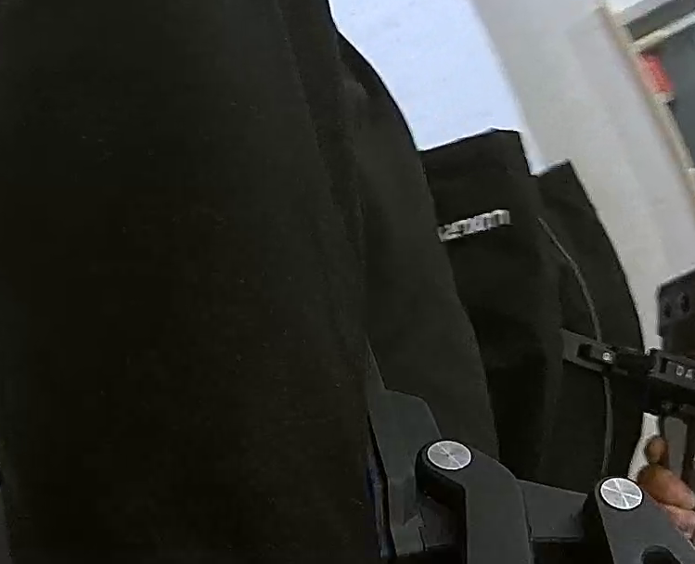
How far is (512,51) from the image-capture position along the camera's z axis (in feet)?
6.947

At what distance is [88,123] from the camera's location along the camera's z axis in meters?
0.059

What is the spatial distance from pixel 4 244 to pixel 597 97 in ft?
7.306

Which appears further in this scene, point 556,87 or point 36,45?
point 556,87

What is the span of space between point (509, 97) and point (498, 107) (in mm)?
219

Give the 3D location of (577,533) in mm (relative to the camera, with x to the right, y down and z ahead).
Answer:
(35, 38, 75)

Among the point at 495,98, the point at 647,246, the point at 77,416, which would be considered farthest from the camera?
the point at 647,246

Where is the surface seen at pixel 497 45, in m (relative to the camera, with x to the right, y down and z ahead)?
(0.641, -0.936, 2.152)

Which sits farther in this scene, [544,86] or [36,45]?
[544,86]

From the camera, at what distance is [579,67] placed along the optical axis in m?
1.973

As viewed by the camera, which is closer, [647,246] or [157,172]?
[157,172]

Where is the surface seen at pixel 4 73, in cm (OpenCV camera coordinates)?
(-4.3, -2.5, 5.9)

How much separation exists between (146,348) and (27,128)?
0.098 feet

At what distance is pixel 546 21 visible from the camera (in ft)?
6.696

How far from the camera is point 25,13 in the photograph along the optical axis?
59mm

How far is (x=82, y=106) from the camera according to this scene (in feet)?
0.194

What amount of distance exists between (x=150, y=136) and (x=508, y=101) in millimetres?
1403

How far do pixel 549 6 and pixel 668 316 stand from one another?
83.27 inches

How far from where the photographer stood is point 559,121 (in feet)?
6.609

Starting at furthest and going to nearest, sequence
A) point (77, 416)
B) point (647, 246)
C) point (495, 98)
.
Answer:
point (647, 246), point (495, 98), point (77, 416)

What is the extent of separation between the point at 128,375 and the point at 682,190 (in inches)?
83.49

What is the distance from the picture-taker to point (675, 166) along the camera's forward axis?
5.843ft

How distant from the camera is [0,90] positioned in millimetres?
59
